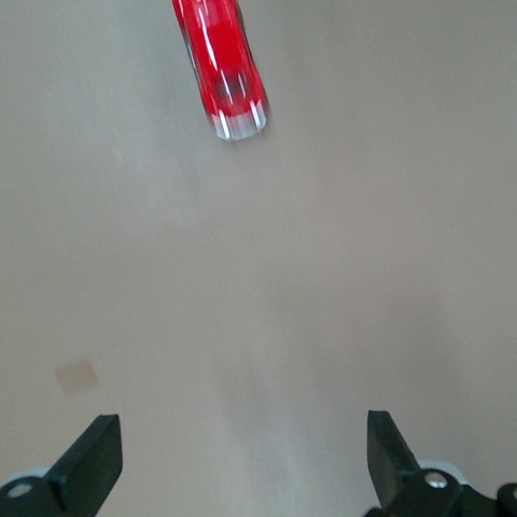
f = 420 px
Q: Hey, is the toy at (221, 71) within 60cm of your fingertips right now?
A: yes
